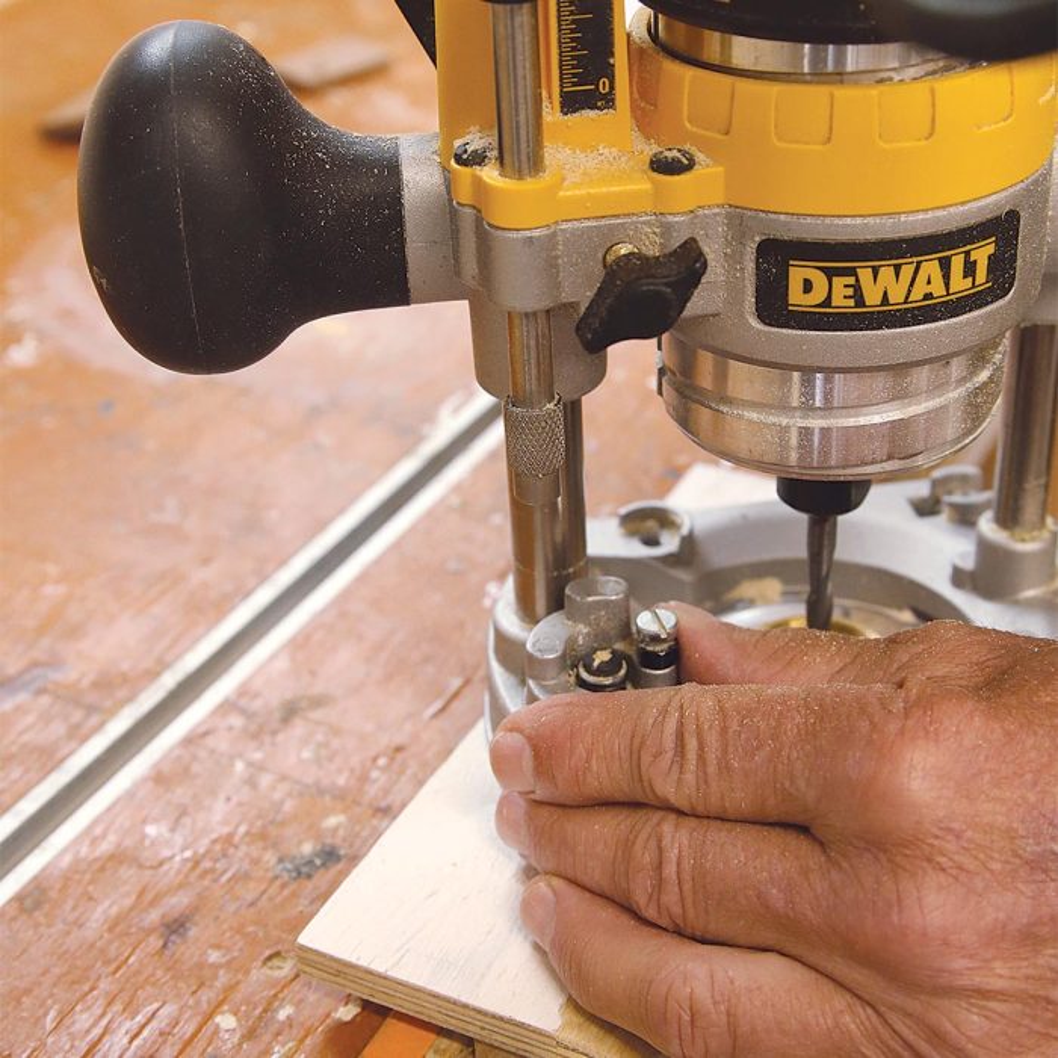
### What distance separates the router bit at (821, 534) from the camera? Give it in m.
0.634

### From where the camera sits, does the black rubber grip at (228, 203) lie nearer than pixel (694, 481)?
yes

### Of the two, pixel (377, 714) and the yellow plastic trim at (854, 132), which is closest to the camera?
yellow plastic trim at (854, 132)

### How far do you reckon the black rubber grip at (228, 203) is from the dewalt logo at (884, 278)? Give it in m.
0.152

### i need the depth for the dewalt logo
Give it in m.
0.524

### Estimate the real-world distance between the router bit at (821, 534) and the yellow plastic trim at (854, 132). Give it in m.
0.153

